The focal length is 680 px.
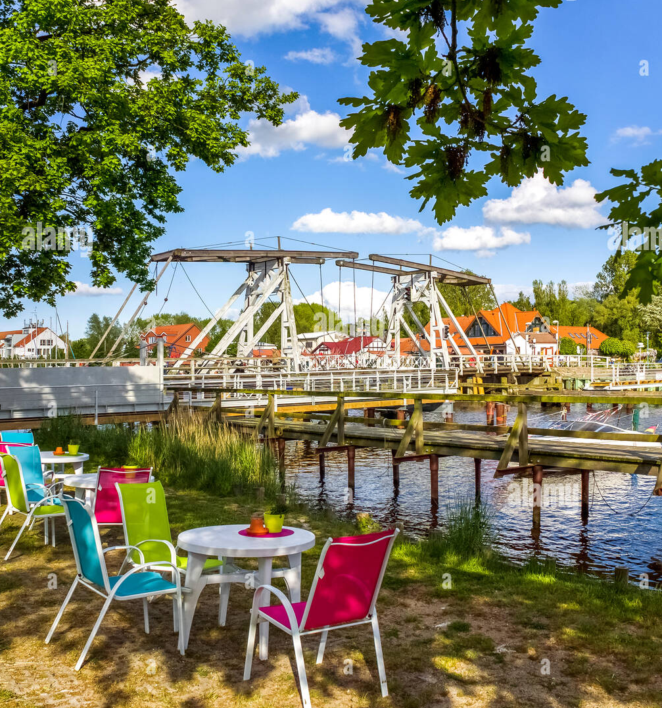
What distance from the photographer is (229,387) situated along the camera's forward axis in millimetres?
26438

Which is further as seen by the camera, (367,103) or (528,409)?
(528,409)

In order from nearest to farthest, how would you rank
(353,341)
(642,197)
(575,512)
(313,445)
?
(642,197), (575,512), (313,445), (353,341)

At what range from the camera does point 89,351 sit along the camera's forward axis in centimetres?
8028

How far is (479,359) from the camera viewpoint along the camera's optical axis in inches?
1659

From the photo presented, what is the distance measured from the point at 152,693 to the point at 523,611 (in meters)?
2.94

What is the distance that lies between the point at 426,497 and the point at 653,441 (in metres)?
6.08

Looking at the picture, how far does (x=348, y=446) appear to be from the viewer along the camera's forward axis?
1351cm

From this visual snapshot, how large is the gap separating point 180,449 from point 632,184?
1084cm

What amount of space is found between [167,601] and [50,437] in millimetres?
10665

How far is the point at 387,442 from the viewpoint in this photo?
13072mm

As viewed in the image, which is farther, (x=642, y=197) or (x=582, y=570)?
(x=582, y=570)

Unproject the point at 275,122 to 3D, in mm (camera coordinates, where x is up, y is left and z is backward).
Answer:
(5428, 1290, -16088)

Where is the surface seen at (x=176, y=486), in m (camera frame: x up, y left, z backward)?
(-2.14, 2.49, -11.09)

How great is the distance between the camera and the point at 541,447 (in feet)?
35.5

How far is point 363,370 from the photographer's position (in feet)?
101

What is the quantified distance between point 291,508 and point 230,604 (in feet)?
14.0

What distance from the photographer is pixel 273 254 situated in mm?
28900

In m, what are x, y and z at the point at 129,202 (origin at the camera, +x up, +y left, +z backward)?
(2.98, 3.95, -13.57)

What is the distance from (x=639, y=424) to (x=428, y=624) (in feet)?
96.3

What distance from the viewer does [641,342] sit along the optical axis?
7091cm

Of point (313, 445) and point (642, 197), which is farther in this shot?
point (313, 445)

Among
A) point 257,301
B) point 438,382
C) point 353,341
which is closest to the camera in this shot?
point 257,301
